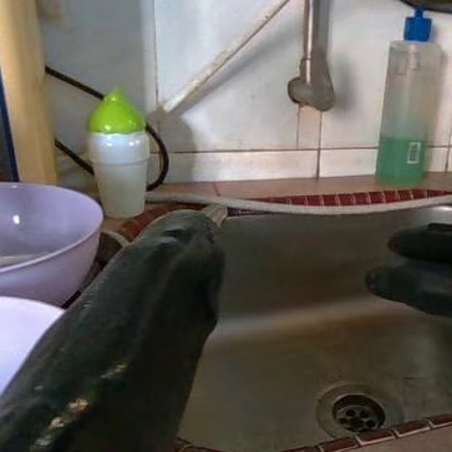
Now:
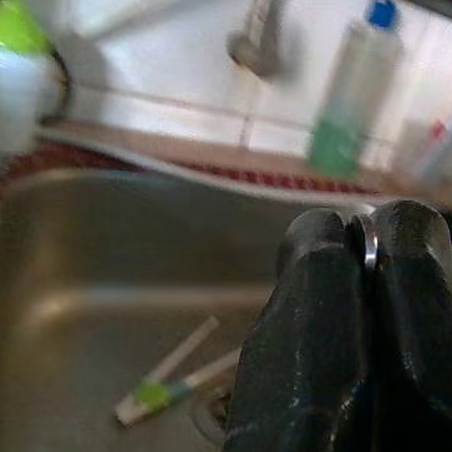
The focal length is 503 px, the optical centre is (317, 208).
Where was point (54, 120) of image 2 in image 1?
[158, 184]
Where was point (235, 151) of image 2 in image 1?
[312, 180]
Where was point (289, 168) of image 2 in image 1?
[362, 186]
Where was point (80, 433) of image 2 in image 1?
[225, 443]
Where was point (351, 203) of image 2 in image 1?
[428, 207]
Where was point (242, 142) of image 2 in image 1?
[316, 172]
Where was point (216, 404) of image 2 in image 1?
[335, 407]
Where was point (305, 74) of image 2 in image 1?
[360, 99]
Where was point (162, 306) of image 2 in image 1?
[274, 331]
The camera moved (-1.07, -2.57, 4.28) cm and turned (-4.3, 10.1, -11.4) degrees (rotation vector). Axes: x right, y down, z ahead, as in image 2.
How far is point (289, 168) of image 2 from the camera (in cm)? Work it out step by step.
Match in image 1: (362, 186)
Lens distortion: small
Corrected for the turn = (362, 186) rotated by (4.3, -10.1, 11.4) degrees = (281, 149)
Disparity in y = 149 − 168 = -19 px
Pixels from centre = 149 − 208 = -59 px
Depth = (focal length × move down − pixels from centre × move ahead) / disparity = (503 × (-2.57) − (-59) × 4.28) / (-19) = (-1292.71 − (-252.52)) / (-19) = -1040.19 / (-19) = 54.7 cm
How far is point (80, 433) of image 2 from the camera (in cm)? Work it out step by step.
Match in image 1: (225, 443)
Lens distortion: small
Corrected for the turn = (225, 443) rotated by (4.3, -10.1, 11.4) degrees = (91, 378)
Disparity in y = 378 − 433 = -55 px
Pixels from centre = 378 − 208 = 170 px
Depth = (focal length × move down − pixels from centre × move ahead) / disparity = (503 × (-2.57) − 170 × 4.28) / (-55) = (-1292.71 − 727.6) / (-55) = -2020.31 / (-55) = 36.7 cm
